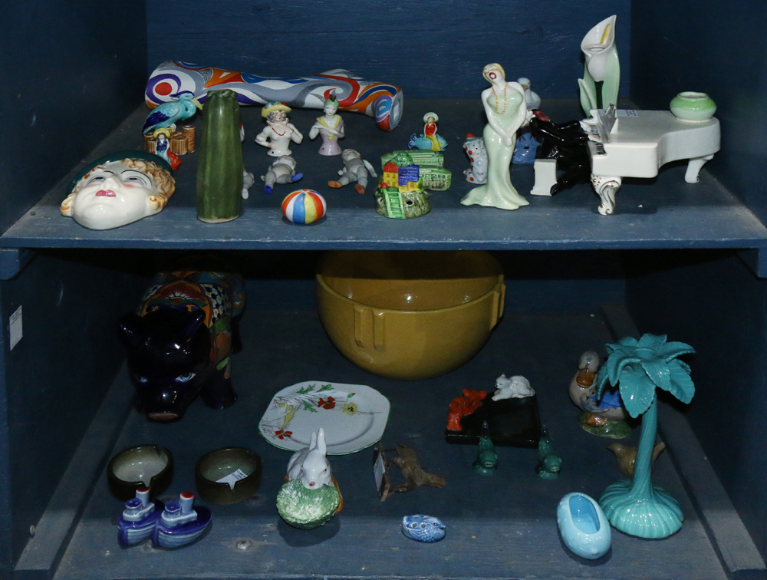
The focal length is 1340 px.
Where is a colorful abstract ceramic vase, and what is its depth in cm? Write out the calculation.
Location: (280, 88)
Edge pixels: (149, 79), (402, 100)
Apparent span = sqrt((402 - 149)^2 + (100 - 79)^2) = 254 px
Real span ≈ 38.7 cm
Depth = focal length * real span / apparent span = 1340 * 38.7 / 254 = 204.2 cm
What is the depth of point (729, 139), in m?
1.719
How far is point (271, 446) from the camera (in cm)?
191.6
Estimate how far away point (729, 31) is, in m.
1.700
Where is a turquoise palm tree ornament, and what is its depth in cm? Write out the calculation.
Location: (638, 400)
Edge pixels: (641, 537), (647, 334)
Apparent span = sqrt((647 - 641)^2 + (537 - 334)^2) = 203 px
Real span ≈ 25.9 cm
Depth = focal length * real span / apparent span = 1340 * 25.9 / 203 = 171.0 cm
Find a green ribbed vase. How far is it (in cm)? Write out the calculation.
Location: (220, 159)
Edge pixels: (218, 222), (222, 90)
Apparent span = sqrt((222 - 218)^2 + (222 - 90)^2) = 132 px
Real span ≈ 16.0 cm
Depth = focal length * real span / apparent span = 1340 * 16.0 / 132 = 162.4 cm
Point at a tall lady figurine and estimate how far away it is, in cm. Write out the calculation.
Location: (501, 140)
Edge pixels: (496, 205), (502, 67)
Apparent span = sqrt((502 - 496)^2 + (205 - 67)^2) = 138 px
Real span ≈ 17.2 cm
Depth = focal length * real span / apparent span = 1340 * 17.2 / 138 = 167.0 cm
